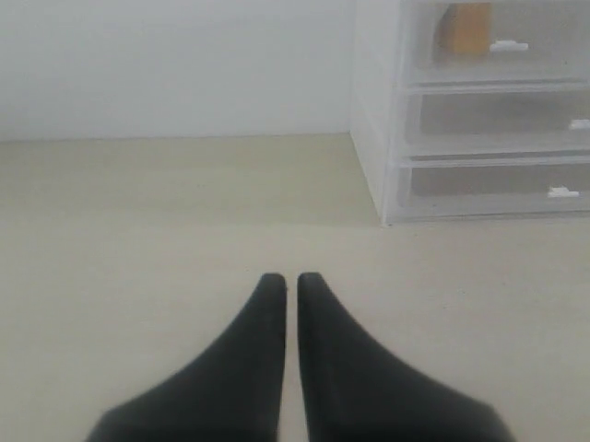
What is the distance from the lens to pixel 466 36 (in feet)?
1.308

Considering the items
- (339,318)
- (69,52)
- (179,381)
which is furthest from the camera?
(69,52)

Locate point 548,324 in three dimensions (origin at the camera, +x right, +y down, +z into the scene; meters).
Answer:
(0.202, 0.098, 0.363)

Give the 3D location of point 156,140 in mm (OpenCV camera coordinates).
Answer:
(-207, -91, 687)

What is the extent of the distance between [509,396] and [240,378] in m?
0.306

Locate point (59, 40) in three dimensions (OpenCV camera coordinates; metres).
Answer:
(-0.311, -0.214, 0.609)

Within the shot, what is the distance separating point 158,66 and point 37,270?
32.5cm

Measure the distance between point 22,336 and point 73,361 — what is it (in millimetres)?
56

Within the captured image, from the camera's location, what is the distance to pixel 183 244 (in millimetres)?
462

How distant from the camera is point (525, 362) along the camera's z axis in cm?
33.3

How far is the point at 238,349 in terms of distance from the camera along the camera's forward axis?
0.078 metres

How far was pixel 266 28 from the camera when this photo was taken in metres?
0.606

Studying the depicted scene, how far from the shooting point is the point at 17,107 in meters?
0.658

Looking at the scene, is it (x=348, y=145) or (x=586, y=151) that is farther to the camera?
(x=348, y=145)

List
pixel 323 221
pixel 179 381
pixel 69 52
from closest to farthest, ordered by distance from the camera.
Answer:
pixel 179 381, pixel 323 221, pixel 69 52

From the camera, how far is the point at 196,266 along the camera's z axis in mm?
431

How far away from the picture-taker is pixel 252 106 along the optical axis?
66.4 centimetres

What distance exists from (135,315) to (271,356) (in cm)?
33.6

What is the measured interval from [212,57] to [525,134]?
1.326 feet

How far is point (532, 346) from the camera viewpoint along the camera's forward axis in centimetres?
34.5

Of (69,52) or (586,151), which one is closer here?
(586,151)

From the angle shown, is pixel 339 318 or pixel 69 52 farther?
pixel 69 52

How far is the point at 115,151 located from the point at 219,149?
0.488 ft
